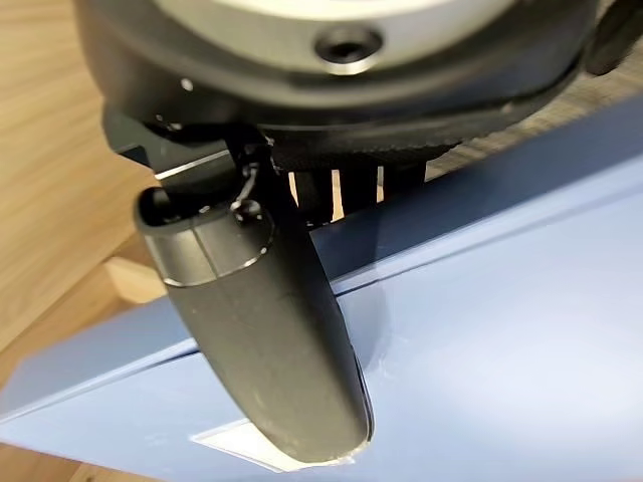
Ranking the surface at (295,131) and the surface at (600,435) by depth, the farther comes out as the surface at (600,435).
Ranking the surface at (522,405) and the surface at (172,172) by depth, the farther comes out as the surface at (522,405).
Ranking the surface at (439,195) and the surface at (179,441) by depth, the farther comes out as the surface at (179,441).
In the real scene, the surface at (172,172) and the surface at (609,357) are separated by 0.16 m, point to point.
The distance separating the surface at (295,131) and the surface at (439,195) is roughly 0.06 m.
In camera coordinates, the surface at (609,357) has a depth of 0.11 m.
